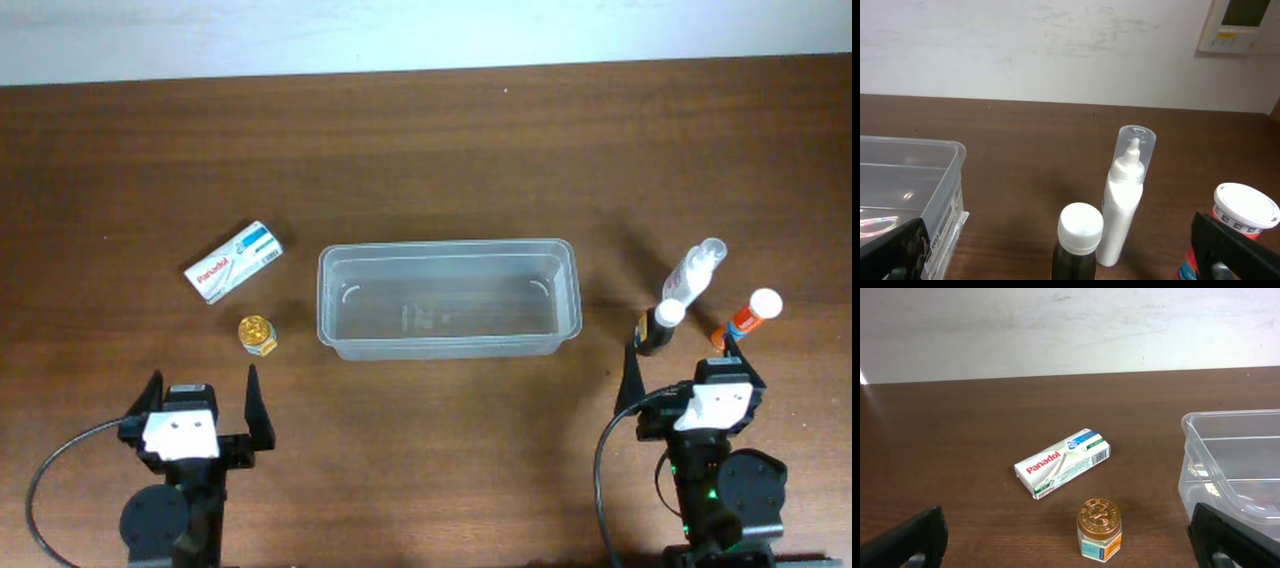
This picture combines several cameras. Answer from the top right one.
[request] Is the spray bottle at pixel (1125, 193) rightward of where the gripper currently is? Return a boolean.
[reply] True
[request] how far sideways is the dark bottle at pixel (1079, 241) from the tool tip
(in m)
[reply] Right 0.019 m
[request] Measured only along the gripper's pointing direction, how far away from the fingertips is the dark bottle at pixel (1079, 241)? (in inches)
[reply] 1.8 in
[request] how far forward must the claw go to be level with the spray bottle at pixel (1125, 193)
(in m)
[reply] 0.102 m
